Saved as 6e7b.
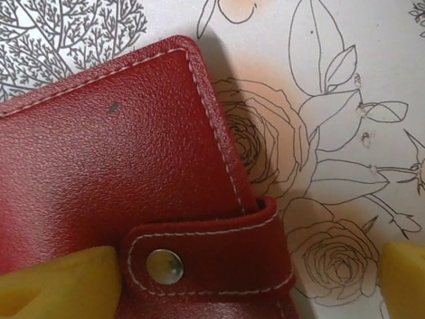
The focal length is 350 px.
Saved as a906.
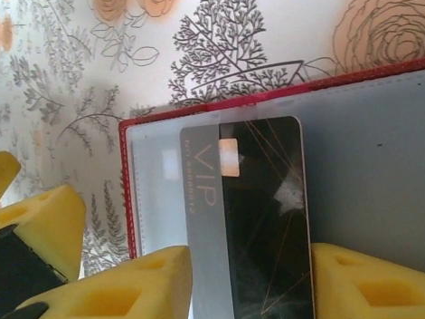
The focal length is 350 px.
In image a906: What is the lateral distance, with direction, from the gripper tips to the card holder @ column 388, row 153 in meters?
Right by 0.03 m
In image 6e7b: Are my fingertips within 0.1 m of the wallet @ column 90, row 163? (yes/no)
Yes
